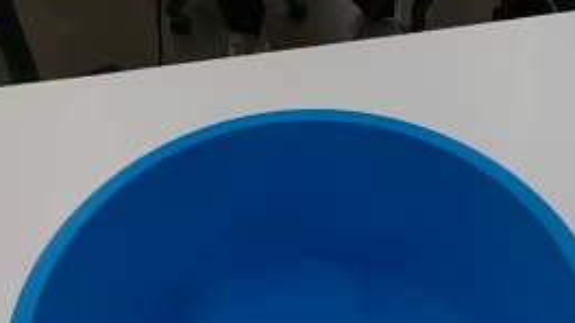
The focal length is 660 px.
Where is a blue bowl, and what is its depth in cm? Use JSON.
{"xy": [312, 238], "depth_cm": 28.7}
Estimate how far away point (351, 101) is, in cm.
41.4
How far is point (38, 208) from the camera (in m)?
0.365
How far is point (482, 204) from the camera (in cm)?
23.1
